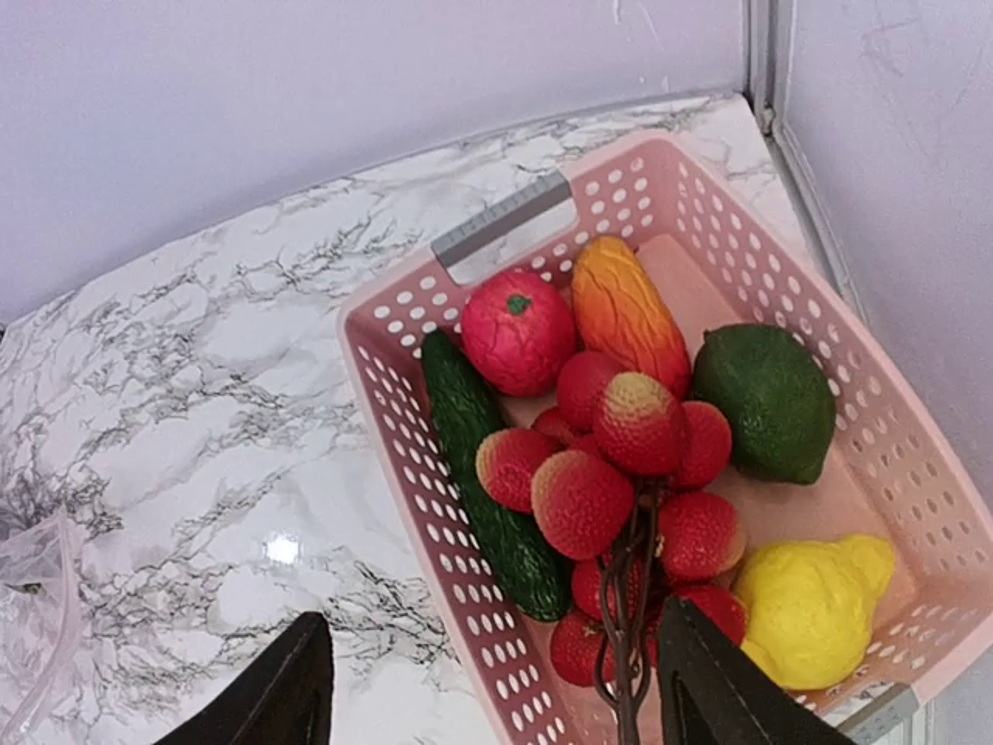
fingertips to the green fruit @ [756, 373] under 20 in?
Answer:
yes
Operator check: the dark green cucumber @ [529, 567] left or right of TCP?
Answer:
That's right.
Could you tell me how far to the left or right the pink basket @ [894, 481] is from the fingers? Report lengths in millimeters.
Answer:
Probably 191 mm to the right.
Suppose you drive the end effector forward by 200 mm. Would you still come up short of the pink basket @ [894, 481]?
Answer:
no
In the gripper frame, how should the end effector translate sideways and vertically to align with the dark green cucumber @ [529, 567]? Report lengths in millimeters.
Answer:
You'd move 21 mm to the right and 98 mm down.
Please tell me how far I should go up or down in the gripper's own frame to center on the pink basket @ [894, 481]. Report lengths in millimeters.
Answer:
The up/down move of the end effector in its own frame that lines it up with the pink basket @ [894, 481] is 45 mm down.
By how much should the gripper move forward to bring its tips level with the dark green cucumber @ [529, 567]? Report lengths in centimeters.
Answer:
The dark green cucumber @ [529, 567]: 11.0 cm.
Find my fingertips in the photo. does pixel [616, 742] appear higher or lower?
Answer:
Pixel [616, 742] is lower in the photo.
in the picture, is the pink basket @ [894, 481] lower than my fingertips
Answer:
No.
